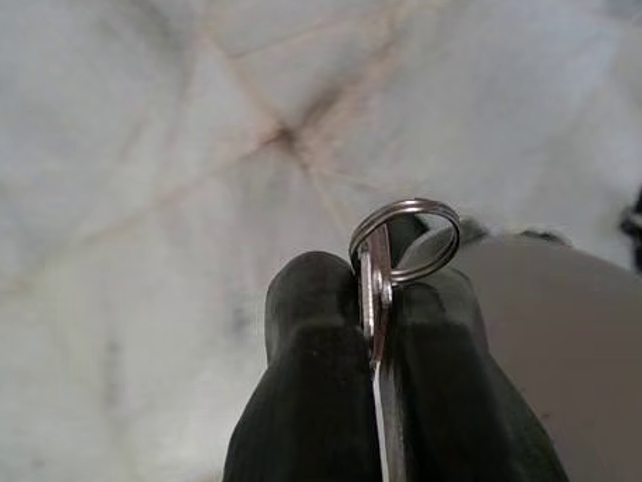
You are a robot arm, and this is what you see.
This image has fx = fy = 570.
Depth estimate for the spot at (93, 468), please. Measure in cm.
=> approximately 75.7 centimeters
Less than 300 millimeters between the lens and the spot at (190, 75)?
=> nope
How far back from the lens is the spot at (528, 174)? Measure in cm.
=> approximately 61.8 centimeters
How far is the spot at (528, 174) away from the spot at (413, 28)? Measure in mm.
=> approximately 199 millimeters
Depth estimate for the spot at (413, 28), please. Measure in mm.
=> approximately 617 millimeters
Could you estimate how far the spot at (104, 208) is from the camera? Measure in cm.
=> approximately 68.8 centimeters
